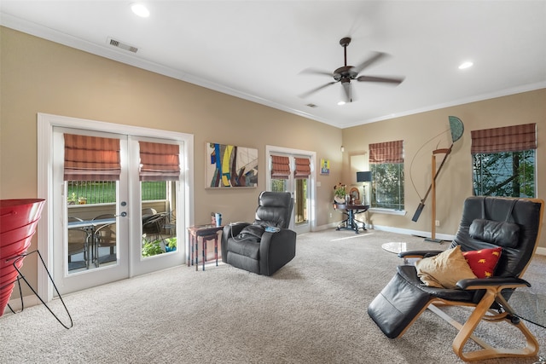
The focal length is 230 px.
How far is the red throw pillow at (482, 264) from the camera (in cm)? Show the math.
Edges: (462, 253), (501, 253)
Real size ≈ 31.9 cm
Size in the image = 501 - 462 = 39 px
Distance from the camera = focal length * real size / size in the image = 230 * 31.9 / 39 = 188.1 cm
